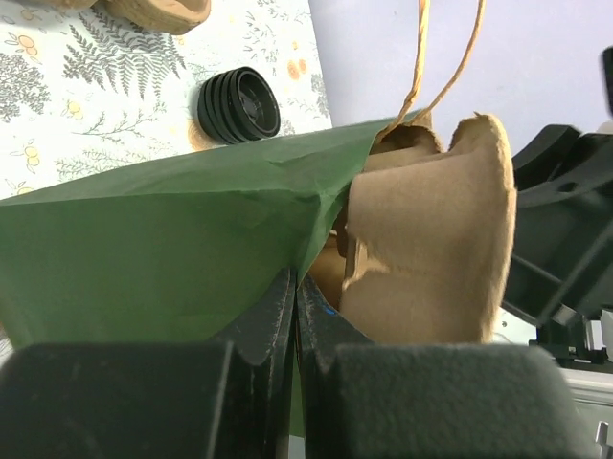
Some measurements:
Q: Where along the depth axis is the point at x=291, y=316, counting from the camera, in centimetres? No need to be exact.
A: 10 cm
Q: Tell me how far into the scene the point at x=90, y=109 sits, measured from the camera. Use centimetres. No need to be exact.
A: 36 cm
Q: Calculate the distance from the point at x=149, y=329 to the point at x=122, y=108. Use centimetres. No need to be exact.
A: 31 cm
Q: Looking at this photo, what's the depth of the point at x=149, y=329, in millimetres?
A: 166 mm
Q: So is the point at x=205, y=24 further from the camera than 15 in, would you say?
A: yes
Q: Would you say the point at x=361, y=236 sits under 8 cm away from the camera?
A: no
